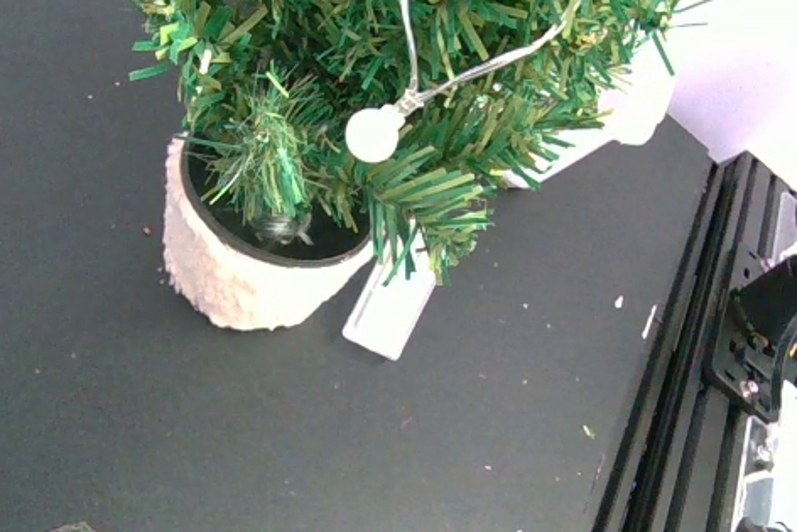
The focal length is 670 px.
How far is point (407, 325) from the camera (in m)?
0.373
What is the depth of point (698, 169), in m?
0.694
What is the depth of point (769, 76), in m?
0.729
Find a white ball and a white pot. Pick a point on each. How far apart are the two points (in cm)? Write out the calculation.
White ball: pixel (372, 134), depth ≈ 19.2 cm
White pot: pixel (243, 287), depth ≈ 30.1 cm
Gap across the image ≈ 7.5 cm
Depth gap = 30.1 - 19.2 = 10.9 cm
Total distance = √(gap across the image² + depth gap²) = √(7.5² + 10.9²) = 13.2 cm
